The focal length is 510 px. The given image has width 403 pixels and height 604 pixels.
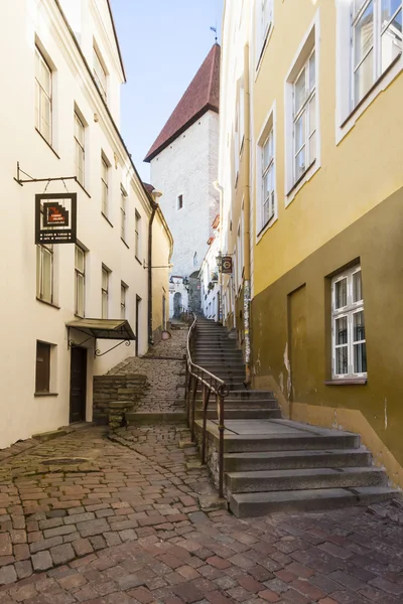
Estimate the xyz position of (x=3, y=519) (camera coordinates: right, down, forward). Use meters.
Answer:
(-1.62, 1.79, 4.15)

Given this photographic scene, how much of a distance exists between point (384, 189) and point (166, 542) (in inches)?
146

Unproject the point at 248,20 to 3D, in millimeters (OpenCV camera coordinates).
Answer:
(1099, -6607, 11891)

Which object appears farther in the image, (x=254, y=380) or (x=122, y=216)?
(x=122, y=216)

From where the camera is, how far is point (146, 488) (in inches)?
203

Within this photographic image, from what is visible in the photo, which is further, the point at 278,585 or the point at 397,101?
the point at 397,101

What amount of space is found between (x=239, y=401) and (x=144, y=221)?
1206cm

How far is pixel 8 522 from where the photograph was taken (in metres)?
4.09

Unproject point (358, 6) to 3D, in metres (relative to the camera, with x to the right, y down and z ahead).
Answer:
(1.81, -3.42, 5.86)

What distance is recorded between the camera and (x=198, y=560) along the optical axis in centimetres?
348

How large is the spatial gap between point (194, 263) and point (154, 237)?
20.2 m

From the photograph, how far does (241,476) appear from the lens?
468 cm

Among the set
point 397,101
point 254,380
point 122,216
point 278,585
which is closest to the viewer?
point 278,585

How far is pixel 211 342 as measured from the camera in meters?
14.5

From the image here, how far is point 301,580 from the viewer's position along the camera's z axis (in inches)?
124

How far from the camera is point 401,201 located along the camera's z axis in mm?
4609

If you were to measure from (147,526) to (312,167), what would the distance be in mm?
4996

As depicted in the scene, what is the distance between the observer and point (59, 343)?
965 cm

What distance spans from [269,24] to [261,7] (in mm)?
1428

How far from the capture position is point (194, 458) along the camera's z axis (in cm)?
635

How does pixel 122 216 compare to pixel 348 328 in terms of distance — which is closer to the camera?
pixel 348 328

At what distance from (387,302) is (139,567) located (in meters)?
3.13

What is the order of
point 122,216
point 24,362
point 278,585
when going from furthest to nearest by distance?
point 122,216
point 24,362
point 278,585
